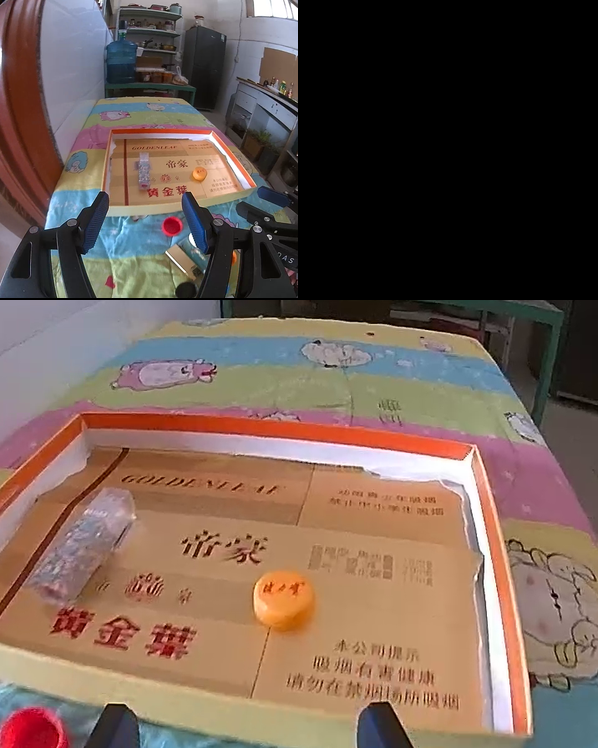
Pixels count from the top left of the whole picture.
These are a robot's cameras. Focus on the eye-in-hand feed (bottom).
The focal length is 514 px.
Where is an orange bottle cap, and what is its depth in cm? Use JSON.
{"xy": [284, 600], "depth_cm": 24.4}
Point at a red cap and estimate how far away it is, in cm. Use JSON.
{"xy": [33, 738], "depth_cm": 20.1}
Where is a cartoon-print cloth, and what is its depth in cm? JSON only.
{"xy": [341, 373], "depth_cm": 51.9}
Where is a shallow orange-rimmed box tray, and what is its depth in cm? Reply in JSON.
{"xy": [500, 583], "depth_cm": 23.5}
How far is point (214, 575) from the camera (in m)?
0.273
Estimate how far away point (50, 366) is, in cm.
49.9
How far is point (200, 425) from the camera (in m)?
0.364
